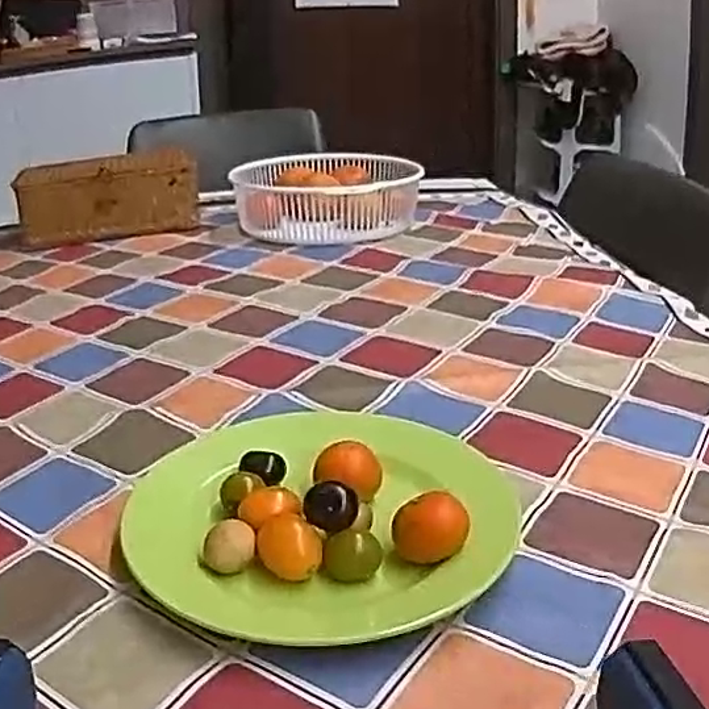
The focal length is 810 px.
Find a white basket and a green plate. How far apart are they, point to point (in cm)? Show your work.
White basket: pixel (326, 196), depth: about 96.4 cm
Green plate: pixel (458, 578), depth: about 39.6 cm
Gap across the image: about 36.6 cm
Depth gap = 96.4 - 39.6 = 56.8 cm
Straight-line distance = sqrt(gap across the image^2 + depth gap^2) = sqrt(36.6^2 + 56.8^2) = 67.6 cm
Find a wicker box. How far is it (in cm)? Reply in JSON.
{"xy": [105, 196], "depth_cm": 104.6}
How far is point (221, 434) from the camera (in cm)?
52.8
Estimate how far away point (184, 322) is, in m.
0.764
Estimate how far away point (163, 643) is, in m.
0.384
